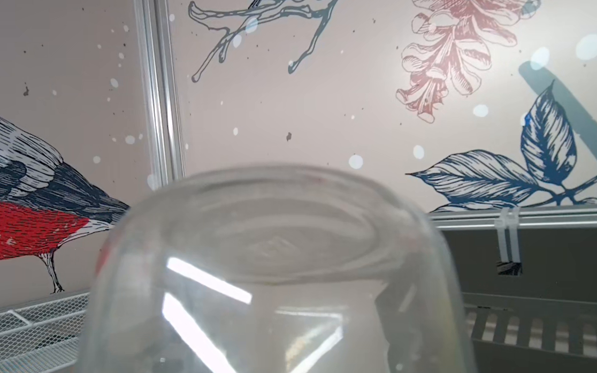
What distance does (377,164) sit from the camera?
16.19 inches

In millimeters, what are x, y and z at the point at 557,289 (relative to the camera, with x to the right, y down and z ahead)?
(191, 73, 275)

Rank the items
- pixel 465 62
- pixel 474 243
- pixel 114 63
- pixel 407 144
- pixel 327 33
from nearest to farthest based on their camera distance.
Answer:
pixel 474 243
pixel 465 62
pixel 407 144
pixel 327 33
pixel 114 63

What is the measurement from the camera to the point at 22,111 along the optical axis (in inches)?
17.69

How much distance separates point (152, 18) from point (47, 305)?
1.416ft

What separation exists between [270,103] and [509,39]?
0.880 ft

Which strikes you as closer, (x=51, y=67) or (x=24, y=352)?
(x=24, y=352)

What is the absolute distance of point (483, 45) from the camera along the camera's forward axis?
0.355 metres

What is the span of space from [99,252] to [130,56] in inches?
11.46

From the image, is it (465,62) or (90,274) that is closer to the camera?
(465,62)

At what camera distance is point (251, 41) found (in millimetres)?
510

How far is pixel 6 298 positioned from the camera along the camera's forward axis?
0.408 metres

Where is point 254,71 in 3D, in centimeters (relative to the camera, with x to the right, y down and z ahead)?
(-6.1, -14.4, 50.6)

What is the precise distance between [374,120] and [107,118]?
0.391 m

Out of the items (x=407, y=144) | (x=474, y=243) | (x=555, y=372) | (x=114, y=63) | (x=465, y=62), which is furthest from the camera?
(x=114, y=63)

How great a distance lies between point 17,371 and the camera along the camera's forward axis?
1.103 ft

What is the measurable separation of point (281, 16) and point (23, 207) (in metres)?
0.402

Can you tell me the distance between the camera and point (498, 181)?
34.6cm

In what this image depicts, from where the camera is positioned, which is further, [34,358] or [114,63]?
[114,63]

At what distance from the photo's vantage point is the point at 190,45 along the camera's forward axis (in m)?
0.574

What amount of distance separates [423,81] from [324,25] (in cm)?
13.9

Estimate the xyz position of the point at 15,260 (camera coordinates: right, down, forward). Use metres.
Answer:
(-0.356, 0.087, 0.422)

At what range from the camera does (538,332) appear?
0.258 meters
